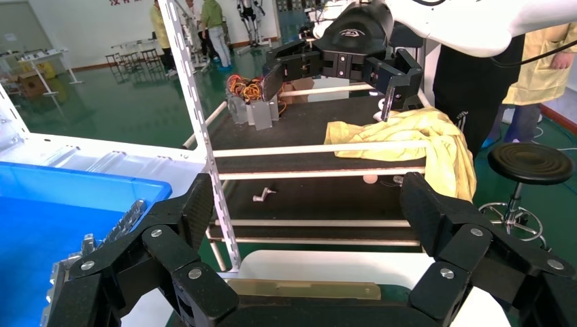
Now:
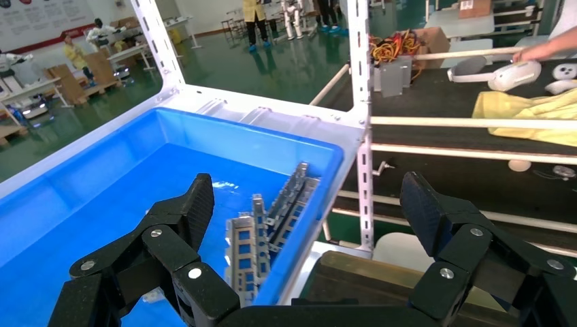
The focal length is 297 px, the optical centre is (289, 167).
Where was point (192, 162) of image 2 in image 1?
[30, 213]
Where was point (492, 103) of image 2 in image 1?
[337, 131]
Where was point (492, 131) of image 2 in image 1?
[337, 154]
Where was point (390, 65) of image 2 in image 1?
[258, 102]
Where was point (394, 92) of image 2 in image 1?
[265, 126]
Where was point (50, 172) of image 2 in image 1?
out of view
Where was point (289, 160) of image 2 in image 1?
[127, 199]
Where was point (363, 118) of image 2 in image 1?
[206, 155]
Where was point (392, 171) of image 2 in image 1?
[274, 195]
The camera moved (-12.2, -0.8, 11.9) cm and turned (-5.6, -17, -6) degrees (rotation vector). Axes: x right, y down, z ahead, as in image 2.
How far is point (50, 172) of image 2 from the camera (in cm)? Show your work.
Same point in image 1: out of view, so can't triangulate
Depth ≈ 39.3 cm
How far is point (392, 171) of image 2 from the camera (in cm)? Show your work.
Same point in image 1: (274, 195)
Lens distortion: small
With the camera's turn undone = (274, 195) rotated by (5.6, 17, 6) degrees = (362, 169)
Disparity in x = 362 − 392 = -30 px
Pixels from centre = 362 − 289 = 73 px
Depth = (focal length × move right − pixels from centre × move ahead) / disparity = (297 × (-12.2) − 73 × 11.9) / (-30) = (-3623.4 − 868.7) / (-30) = -4492.1 / (-30) = 149.7 cm
